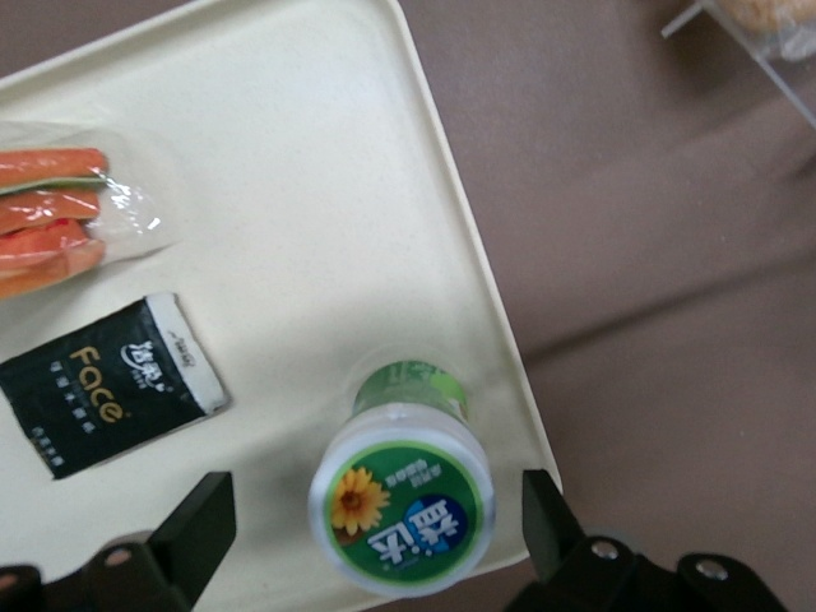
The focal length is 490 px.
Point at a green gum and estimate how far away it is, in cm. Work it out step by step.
Position in the image: (400, 499)
Edge pixels: (332, 441), (492, 529)
Apparent size = √((492 − 332)² + (529 − 441)²) = 183 px
Physical size ≈ 5.3 cm
Depth = focal length × physical size ÷ apparent size = 490 × 5.3 ÷ 183 = 14.2 cm
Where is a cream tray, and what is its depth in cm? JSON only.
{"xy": [319, 191], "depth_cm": 20.9}
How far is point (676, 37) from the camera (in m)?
0.197
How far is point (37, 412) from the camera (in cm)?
19.4
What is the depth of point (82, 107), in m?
0.206
